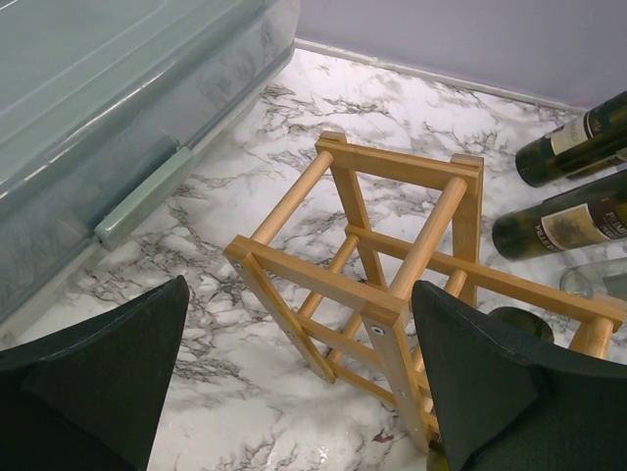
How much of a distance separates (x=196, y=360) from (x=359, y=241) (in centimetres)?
19.8

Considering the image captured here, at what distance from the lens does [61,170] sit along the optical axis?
0.19 metres

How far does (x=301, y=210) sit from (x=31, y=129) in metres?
0.31

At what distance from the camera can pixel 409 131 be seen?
55.8cm

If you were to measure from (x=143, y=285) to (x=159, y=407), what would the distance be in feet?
0.91

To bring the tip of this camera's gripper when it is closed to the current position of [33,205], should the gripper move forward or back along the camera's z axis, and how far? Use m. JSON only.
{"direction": "forward", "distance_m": 0.036}

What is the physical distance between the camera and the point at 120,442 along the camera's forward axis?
0.10 metres

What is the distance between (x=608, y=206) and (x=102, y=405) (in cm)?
50.4

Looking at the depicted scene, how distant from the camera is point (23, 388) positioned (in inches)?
2.65

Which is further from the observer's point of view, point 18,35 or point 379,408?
point 379,408

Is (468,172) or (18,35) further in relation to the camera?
(468,172)

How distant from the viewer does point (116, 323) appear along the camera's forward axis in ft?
0.32

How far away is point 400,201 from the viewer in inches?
20.49

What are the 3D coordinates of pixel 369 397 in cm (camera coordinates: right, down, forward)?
(6.1, 17.9, 43.6)

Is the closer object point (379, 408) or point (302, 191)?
point (302, 191)

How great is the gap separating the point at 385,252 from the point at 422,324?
0.23m

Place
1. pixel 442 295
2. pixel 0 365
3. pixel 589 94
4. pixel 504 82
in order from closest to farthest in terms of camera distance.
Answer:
pixel 0 365, pixel 442 295, pixel 504 82, pixel 589 94

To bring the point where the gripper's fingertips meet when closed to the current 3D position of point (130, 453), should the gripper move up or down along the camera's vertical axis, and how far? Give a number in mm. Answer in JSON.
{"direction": "down", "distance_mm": 40}

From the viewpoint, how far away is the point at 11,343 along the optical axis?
0.32 m

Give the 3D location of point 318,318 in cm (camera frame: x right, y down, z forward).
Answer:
(0.2, 8.8, 43.6)

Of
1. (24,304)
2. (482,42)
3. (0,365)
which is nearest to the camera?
(0,365)

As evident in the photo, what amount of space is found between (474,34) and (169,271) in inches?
20.56

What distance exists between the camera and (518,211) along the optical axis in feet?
1.79

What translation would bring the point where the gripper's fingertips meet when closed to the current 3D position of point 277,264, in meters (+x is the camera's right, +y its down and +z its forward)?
(-0.018, -0.004, 0.090)

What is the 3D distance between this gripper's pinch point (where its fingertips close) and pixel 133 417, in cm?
6.9

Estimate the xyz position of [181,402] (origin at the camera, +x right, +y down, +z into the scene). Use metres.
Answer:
(-0.129, 0.155, 0.364)

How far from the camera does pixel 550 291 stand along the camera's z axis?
11.26 inches
